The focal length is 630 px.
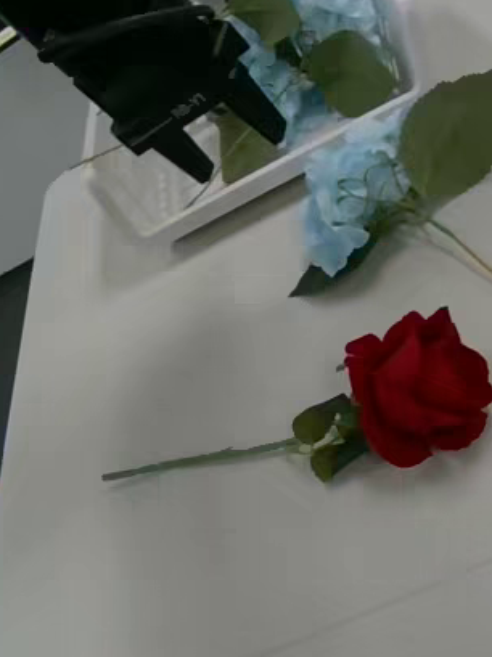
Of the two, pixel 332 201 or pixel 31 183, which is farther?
pixel 31 183

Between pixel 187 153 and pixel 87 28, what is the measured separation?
4.85 inches

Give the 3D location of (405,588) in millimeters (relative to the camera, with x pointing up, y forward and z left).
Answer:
(-148, 344, -91)

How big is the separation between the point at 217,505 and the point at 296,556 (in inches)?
3.17

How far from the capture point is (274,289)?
0.593 meters

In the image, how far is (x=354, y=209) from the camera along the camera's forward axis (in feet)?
1.768

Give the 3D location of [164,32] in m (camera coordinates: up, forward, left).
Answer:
(0.184, 0.411, 0.050)

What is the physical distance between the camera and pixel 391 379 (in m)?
0.376

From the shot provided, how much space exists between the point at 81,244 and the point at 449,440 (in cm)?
61.6

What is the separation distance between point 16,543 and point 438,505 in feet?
1.157

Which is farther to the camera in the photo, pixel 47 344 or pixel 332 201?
pixel 47 344

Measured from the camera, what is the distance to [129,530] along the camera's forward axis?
47.5 centimetres

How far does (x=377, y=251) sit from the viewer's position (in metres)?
0.560

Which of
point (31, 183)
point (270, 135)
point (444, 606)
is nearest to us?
point (444, 606)

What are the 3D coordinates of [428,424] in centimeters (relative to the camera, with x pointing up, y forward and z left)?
(-5.7, 36.7, -10.8)

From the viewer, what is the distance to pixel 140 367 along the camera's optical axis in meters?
0.612

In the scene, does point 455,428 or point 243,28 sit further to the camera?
point 243,28

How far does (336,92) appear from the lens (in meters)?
0.711

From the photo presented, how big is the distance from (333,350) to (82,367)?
287 millimetres

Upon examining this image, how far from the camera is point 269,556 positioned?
401mm

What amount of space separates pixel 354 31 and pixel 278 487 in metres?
0.481

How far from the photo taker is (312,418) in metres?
0.419

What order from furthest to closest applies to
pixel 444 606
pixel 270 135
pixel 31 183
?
pixel 31 183
pixel 270 135
pixel 444 606
